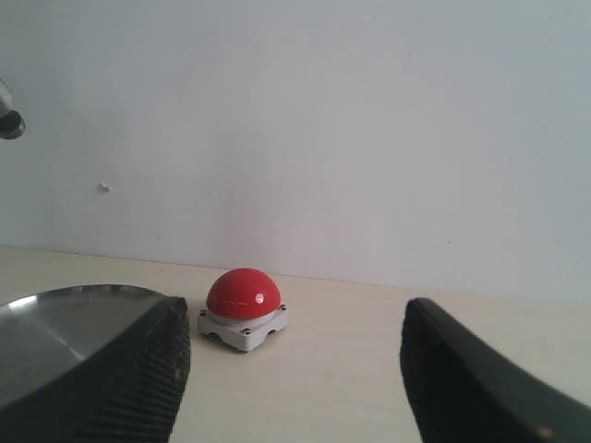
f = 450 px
[request] How far left/right must the TCP travel to sit in line with the red button? [cm] Leave out the unit. Use signs: + is right.
[reply] -5.4
[request] In gripper-forward terms, how far away is the red button from the tips? [cm] Leave out the unit.
[reply] 35.8
